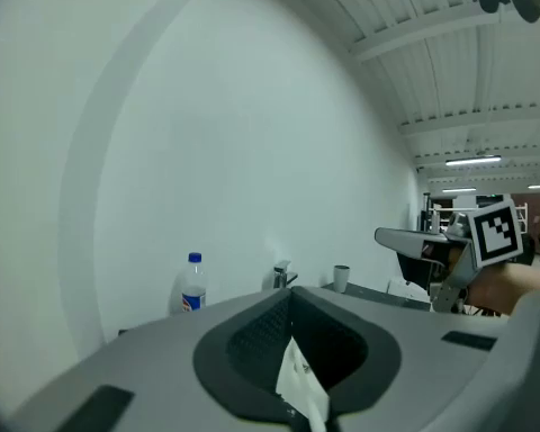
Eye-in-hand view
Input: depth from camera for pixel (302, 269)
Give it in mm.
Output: 864 mm
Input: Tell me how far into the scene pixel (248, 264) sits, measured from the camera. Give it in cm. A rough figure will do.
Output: 68 cm
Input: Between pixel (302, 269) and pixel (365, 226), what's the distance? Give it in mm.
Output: 822 mm
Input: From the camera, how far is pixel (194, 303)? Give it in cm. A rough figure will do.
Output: 44 cm
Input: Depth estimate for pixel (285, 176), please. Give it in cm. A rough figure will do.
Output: 77 cm
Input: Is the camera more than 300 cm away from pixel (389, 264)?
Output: no
